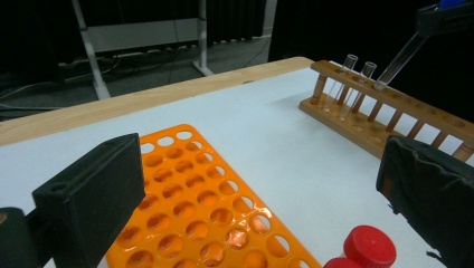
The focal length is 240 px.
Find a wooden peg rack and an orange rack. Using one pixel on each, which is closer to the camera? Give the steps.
Wooden peg rack: pixel (359, 127), depth ≈ 38.1 cm
Orange rack: pixel (202, 225), depth ≈ 19.6 cm
Comparison: 19.6 < 38.1
Closer to the camera: orange rack
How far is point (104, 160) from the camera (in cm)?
6.9
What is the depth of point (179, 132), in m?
0.285
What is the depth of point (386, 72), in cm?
31.8
